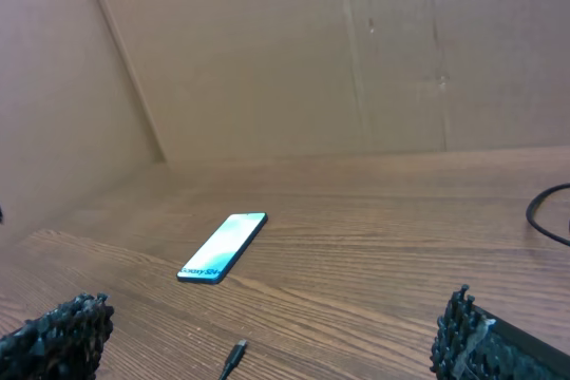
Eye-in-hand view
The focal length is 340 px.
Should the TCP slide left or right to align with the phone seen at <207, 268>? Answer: Left.
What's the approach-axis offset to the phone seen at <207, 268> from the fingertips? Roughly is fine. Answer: ~0.30 m.
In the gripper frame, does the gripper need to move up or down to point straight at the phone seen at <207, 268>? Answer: Down.
